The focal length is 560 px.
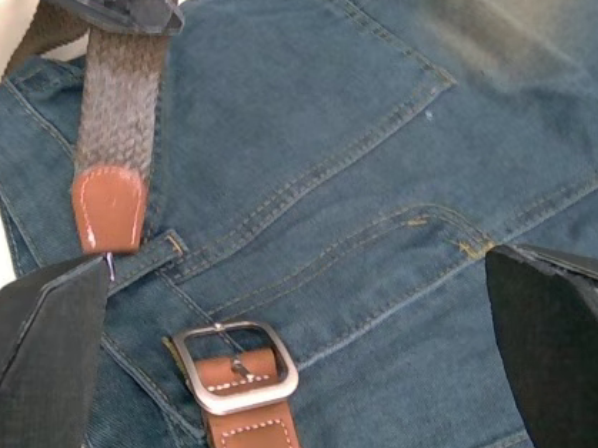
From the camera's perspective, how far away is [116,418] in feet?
0.690

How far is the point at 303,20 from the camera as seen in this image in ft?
1.196

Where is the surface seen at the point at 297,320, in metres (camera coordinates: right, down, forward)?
(-0.001, 0.043, 0.250)

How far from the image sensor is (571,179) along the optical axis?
1.054ft

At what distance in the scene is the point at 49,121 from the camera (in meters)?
0.278

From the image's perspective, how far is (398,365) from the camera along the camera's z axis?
248mm

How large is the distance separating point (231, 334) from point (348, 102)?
6.31 inches

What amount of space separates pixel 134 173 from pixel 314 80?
134 mm

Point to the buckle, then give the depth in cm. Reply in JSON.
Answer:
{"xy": [237, 367], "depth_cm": 21.7}

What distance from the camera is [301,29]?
360mm

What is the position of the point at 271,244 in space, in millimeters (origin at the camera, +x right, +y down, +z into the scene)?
(-13, 10, 270)

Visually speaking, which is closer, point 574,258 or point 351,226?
point 574,258

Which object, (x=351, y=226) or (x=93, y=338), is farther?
(x=351, y=226)

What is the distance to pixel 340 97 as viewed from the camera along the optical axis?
1.082 feet

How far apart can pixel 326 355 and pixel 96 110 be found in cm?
15.0

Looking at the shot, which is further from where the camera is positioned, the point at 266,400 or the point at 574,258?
the point at 266,400

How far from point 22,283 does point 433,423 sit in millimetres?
205

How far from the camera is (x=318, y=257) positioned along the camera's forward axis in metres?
0.270
